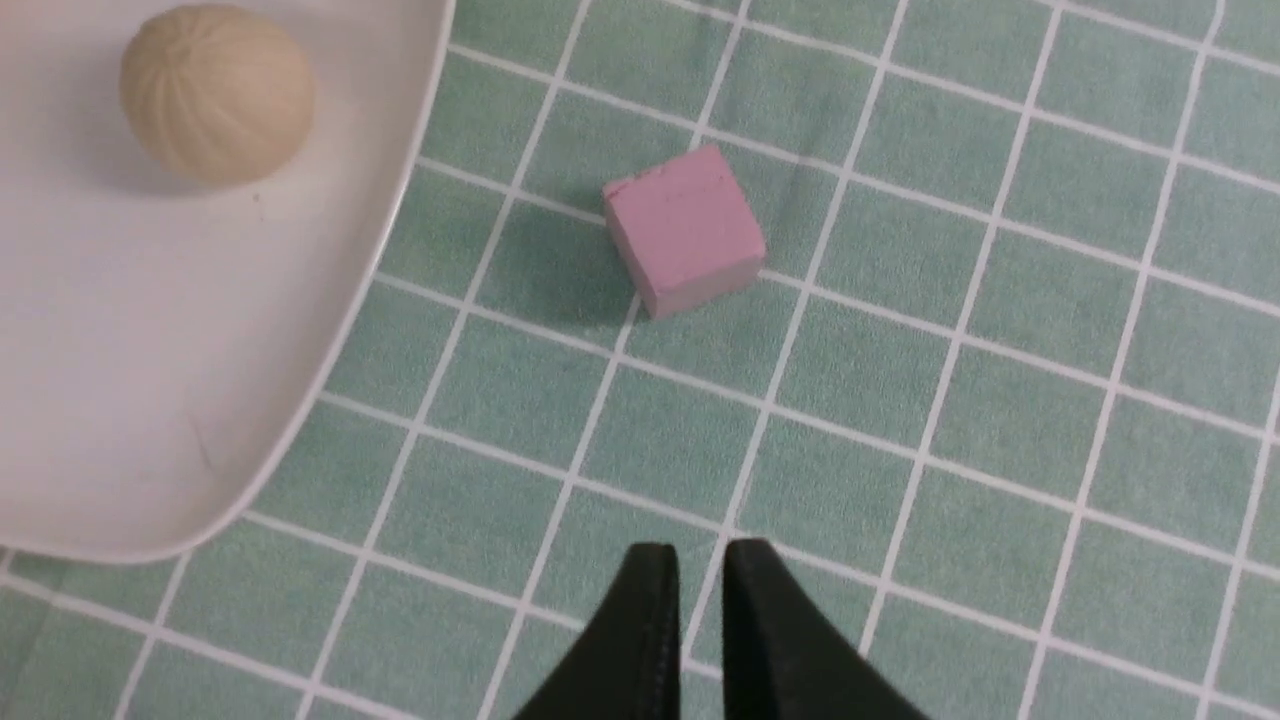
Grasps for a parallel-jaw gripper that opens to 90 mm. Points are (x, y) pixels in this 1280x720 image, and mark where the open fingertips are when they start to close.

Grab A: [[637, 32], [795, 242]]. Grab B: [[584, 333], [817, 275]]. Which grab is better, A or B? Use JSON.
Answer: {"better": "B", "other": "slips"}

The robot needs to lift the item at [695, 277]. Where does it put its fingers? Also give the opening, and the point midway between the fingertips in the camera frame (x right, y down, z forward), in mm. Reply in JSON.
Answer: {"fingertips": [[595, 287], [767, 216]], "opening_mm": 58, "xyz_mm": [7, -39, 282]}

